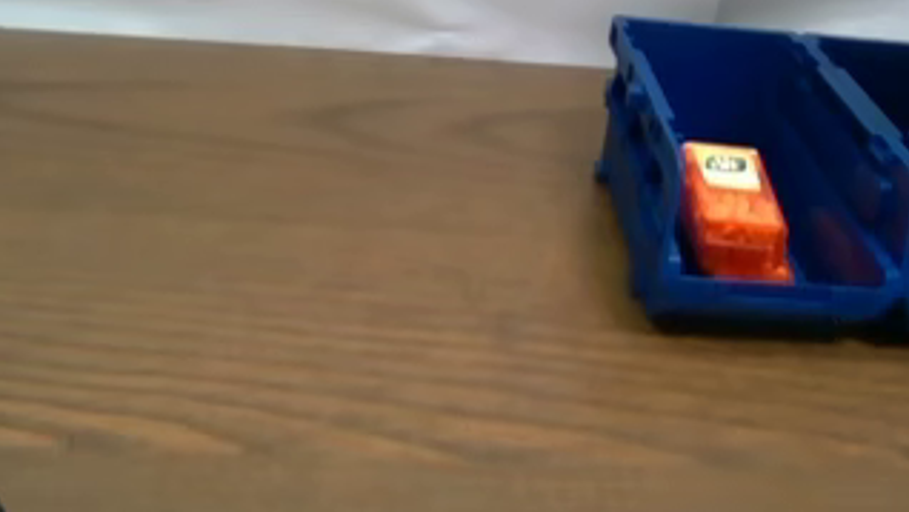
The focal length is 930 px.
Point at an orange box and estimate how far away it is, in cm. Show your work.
Location: (733, 207)
Edge pixels: (684, 213), (781, 213)
Apparent size = 781 - 684 = 97 px
Real size ≈ 4.2 cm
Distance = focal length * real size / apparent size = 930 * 4.2 / 97 = 40.3 cm
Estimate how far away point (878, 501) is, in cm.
32.4
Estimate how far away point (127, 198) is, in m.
0.45
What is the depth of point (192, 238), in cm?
42.5
